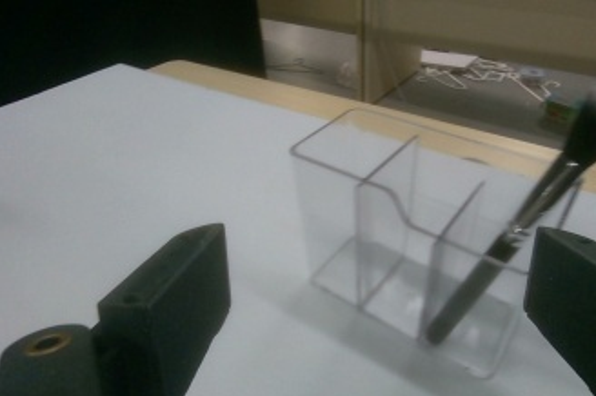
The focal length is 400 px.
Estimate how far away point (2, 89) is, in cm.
84.5
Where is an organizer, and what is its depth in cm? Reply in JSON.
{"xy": [386, 240], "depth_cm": 19.5}
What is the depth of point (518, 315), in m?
0.172
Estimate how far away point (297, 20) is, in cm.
185.6
